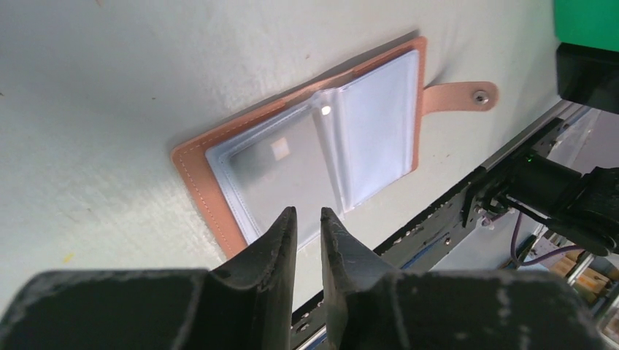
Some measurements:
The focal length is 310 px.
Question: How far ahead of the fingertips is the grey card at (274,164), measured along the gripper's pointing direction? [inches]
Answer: 1.3

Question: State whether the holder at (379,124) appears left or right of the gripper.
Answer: right

